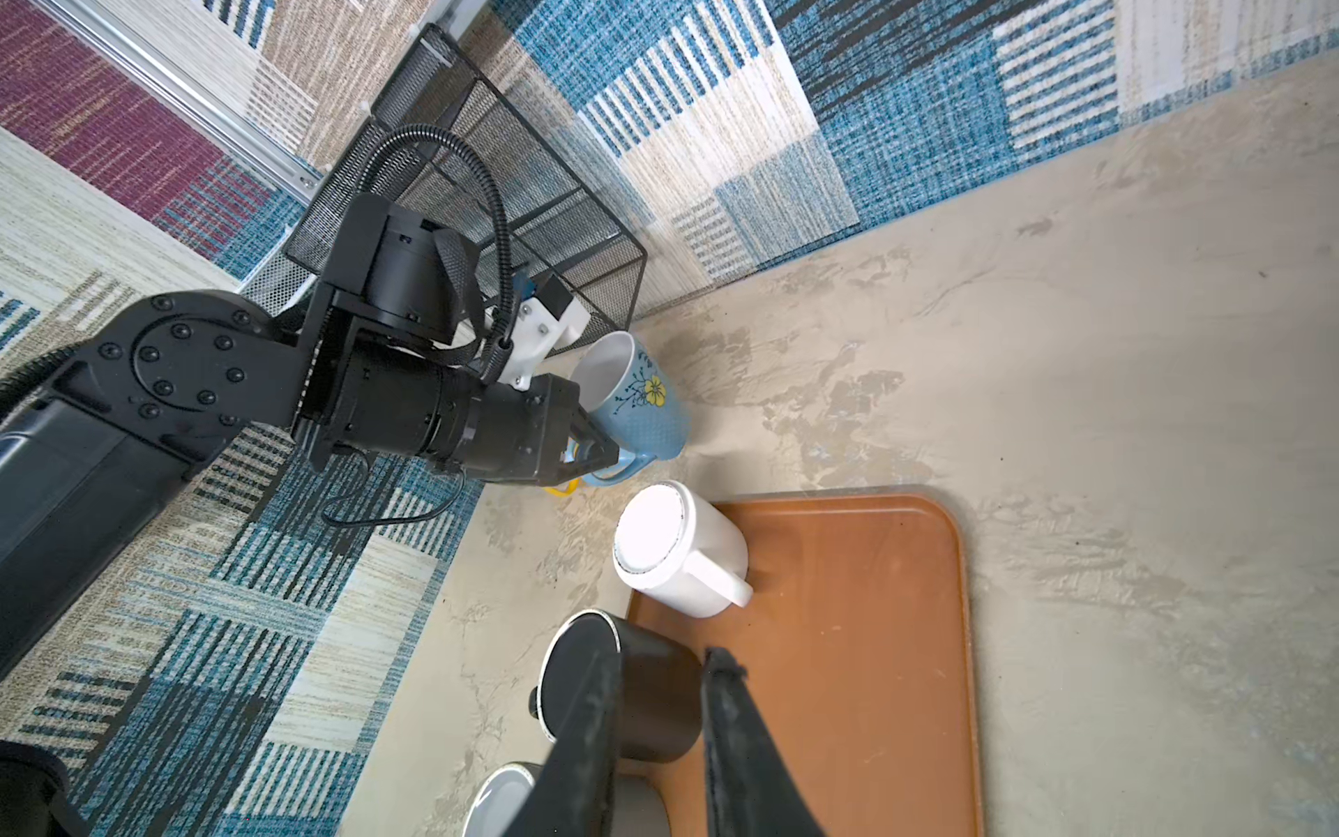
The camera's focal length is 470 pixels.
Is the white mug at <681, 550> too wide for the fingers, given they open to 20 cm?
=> No.
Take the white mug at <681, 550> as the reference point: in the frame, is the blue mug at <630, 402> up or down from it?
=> Up.
